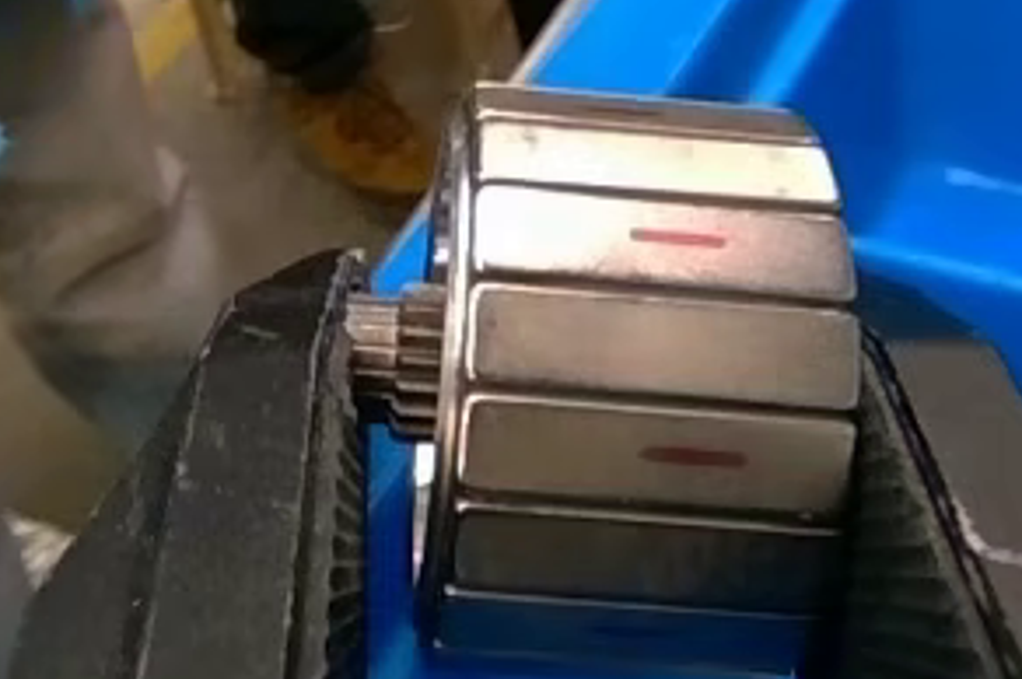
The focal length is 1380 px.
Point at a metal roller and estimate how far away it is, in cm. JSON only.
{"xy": [617, 369], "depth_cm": 7.8}
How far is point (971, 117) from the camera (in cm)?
17.0
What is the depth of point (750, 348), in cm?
7.8
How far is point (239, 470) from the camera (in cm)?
7.2
